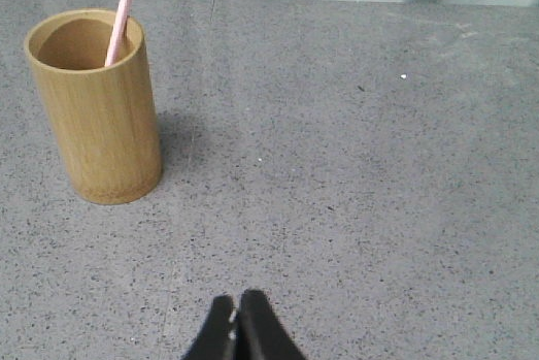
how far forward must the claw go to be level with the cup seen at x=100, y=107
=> 235 mm
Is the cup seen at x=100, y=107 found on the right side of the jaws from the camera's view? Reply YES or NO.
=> NO
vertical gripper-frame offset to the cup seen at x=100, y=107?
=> Up 6 mm
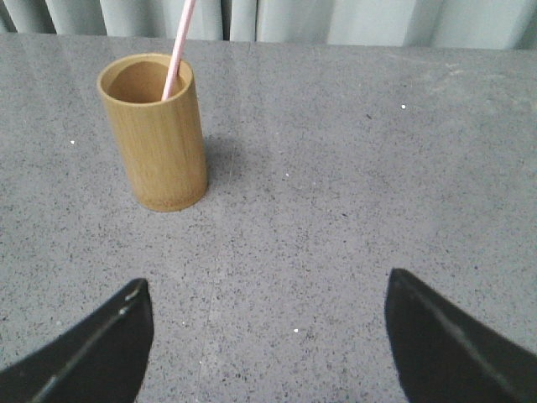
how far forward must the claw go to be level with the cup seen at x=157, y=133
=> 234 mm
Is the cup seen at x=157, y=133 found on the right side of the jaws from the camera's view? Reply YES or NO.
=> NO
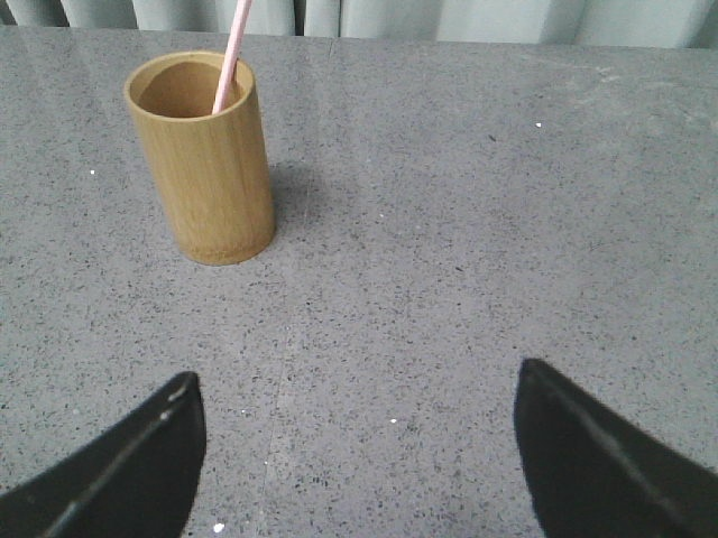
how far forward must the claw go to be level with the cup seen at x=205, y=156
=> 234 mm
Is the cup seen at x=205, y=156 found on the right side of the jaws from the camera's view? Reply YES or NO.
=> NO
